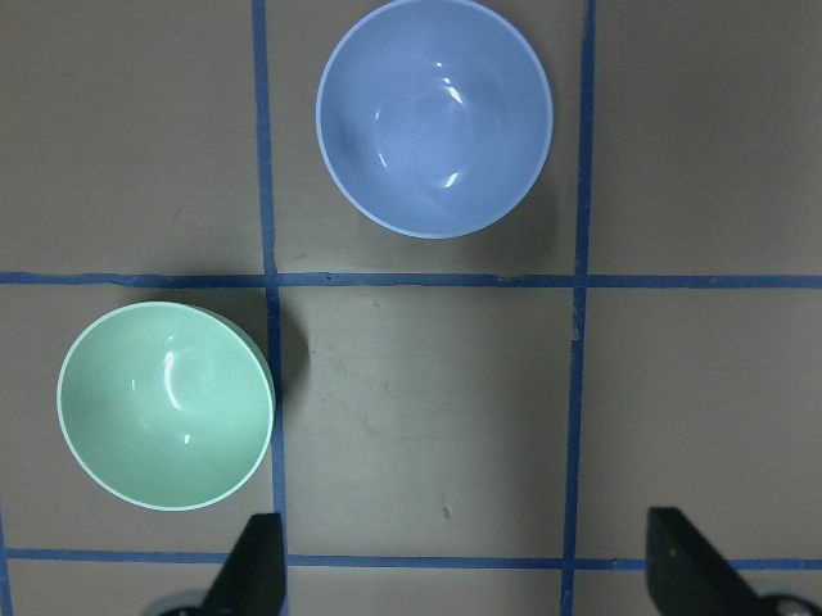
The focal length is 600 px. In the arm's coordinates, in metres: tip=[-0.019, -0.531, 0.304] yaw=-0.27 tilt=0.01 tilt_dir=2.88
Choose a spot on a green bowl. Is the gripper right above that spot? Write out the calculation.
Green bowl: pixel (167, 388)
Spot straight below the gripper: (435, 338)
Offset right in the picture ≈ -0.214 m
Offset up in the picture ≈ -0.034 m
Picture right, in the arm's axes = (cos(yaw), sin(yaw)) = (cos(-0.27), sin(-0.27)) = (0.964, -0.267)
Picture up, in the arm's axes = (-sin(yaw), cos(yaw)) = (0.267, 0.964)
Move = offset right × picture right + offset up × picture up = -0.214 × (0.964, -0.267) + (-0.034) × (0.267, 0.964) = (-0.215, 0.024) m
Goal = tip + move = (-0.019, -0.531) + (-0.215, 0.024) = (-0.234, -0.507) m
Distance to move = √((-0.215)² + 0.024²) = 0.216 m
Lined up (within 0.02 m)? 0.216 ≥ 0.02, so no
